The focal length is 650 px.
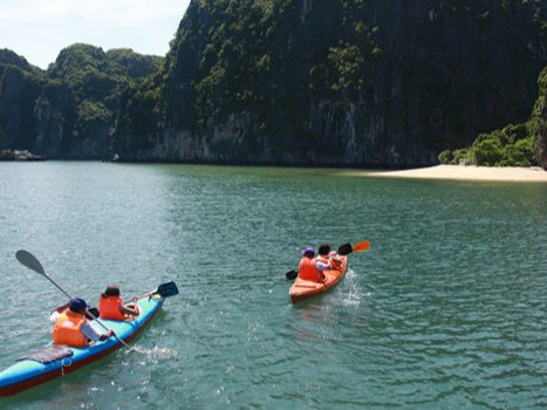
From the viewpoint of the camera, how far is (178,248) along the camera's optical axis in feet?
100

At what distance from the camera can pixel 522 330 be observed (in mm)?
16999

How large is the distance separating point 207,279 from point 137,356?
27.0 ft

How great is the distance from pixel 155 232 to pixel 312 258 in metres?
16.3

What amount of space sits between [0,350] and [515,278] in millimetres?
17085

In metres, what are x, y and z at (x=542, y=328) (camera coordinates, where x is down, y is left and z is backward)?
(3.29, -7.17, -17.21)

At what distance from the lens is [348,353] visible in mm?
15510

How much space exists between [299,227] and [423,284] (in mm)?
15361

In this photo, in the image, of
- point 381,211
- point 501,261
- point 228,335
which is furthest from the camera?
point 381,211

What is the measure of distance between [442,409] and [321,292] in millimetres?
8867

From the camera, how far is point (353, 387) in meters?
13.5

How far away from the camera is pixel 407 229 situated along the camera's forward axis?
36.1 metres

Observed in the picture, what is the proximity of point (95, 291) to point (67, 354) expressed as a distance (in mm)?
8293

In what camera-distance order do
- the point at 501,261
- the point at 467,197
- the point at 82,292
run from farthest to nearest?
the point at 467,197
the point at 501,261
the point at 82,292

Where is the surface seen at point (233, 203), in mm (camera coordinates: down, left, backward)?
(-140, 3225, -52907)

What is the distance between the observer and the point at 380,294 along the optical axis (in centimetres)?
2127

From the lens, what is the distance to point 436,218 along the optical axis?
1596 inches

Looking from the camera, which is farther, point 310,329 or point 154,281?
point 154,281

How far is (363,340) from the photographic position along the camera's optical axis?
16.4m

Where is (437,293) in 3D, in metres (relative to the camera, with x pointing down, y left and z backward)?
(2.89, -5.36, -21.19)

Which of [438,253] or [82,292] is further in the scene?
[438,253]

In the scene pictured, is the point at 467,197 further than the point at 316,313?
Yes

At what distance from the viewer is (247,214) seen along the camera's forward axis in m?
43.8
